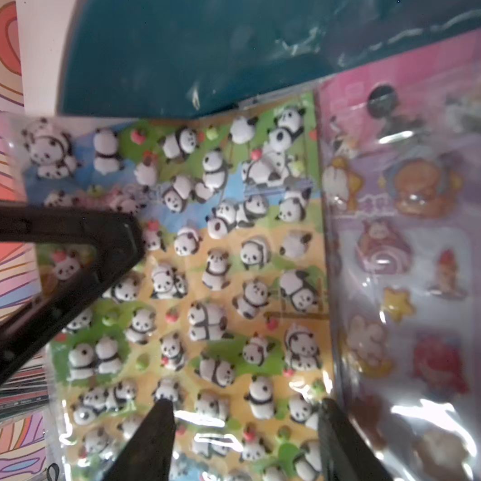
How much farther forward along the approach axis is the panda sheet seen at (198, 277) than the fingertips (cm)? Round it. 3 cm.
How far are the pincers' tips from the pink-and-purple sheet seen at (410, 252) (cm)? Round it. 7 cm.
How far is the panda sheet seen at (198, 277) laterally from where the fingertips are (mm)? Left 17 mm.
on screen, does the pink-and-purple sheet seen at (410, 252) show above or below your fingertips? Above.
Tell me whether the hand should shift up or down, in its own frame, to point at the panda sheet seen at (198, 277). Up.
